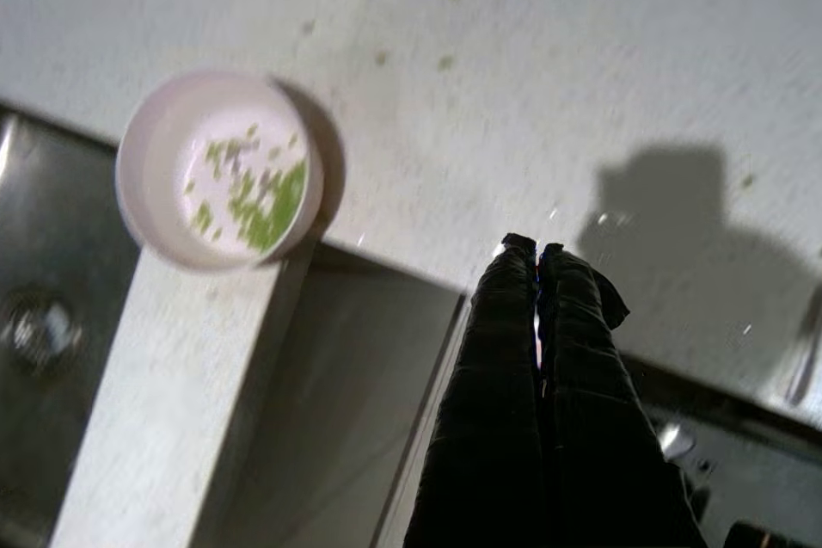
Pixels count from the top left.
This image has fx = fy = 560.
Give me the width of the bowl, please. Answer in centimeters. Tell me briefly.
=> That'd be about 12.6 cm.
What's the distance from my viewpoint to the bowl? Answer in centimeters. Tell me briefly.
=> The camera is 35.0 cm from the bowl.
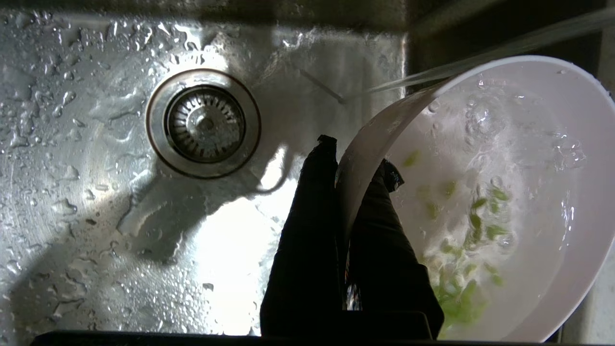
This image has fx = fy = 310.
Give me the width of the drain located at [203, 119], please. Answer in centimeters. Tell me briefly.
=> That'd be about 11.2 cm.
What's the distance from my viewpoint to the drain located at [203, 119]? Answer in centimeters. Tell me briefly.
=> The camera is 33.1 cm from the drain located at [203, 119].
